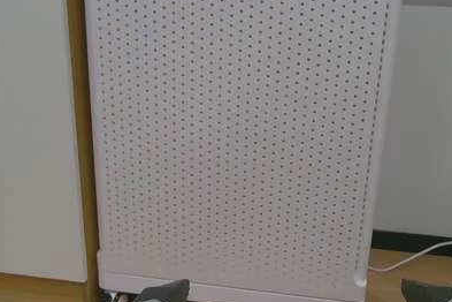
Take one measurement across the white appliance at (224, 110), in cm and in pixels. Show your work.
Physical size ~ 54.1 cm
Endpoints: (92, 110), (385, 110)
Size in pixels = 385 - 92 = 293 px
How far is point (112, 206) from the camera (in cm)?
91.5
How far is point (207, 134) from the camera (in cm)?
84.0
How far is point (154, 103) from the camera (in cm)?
83.7
